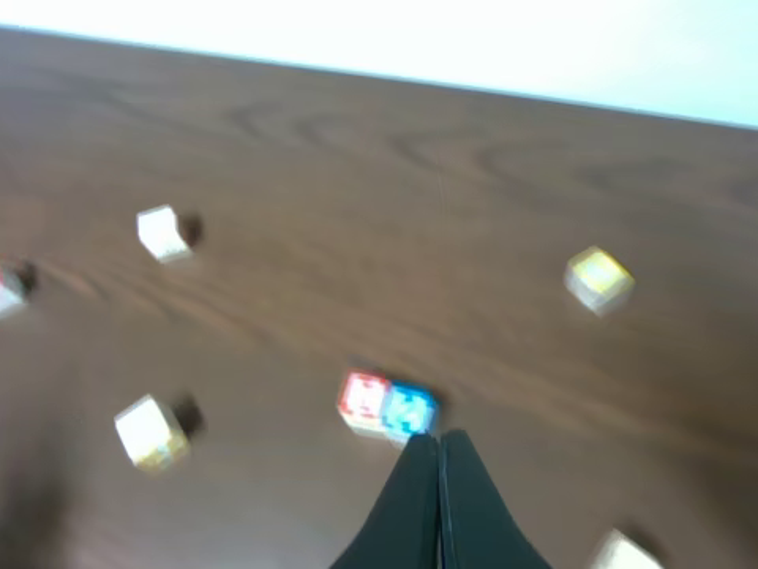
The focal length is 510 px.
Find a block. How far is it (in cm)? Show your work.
Location: (599, 278)
Edges: (577, 298), (614, 261)
Span in the image = √((614 - 577)² + (298 - 261)²) = 52 px
Actual span ≈ 4.1 cm
Distance = focal length × actual span / span in the image = 510 × 4.1 / 52 = 40.2 cm
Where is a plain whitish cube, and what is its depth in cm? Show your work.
Location: (163, 242)
Edges: (142, 242), (179, 227)
Span in the image = √((179 - 142)² + (242 - 227)²) = 40 px
Actual span ≈ 3.5 cm
Distance = focal length × actual span / span in the image = 510 × 3.5 / 40 = 44.6 cm
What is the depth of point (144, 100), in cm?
60.4
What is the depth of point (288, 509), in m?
0.349
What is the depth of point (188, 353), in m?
0.419
